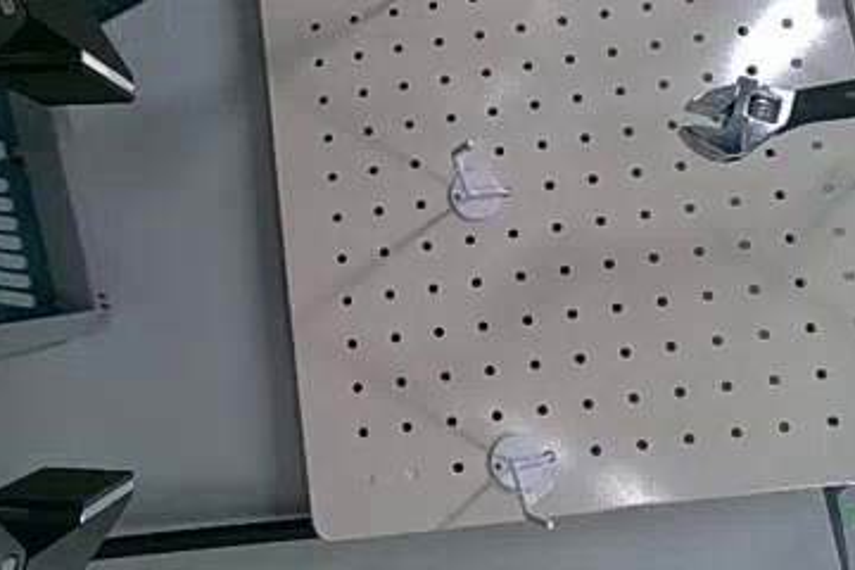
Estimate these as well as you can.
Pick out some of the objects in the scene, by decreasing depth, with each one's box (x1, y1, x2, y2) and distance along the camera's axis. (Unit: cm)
1. white plastic hook: [449, 140, 511, 221], 34.4 cm
2. white plastic hook: [489, 435, 556, 530], 32.1 cm

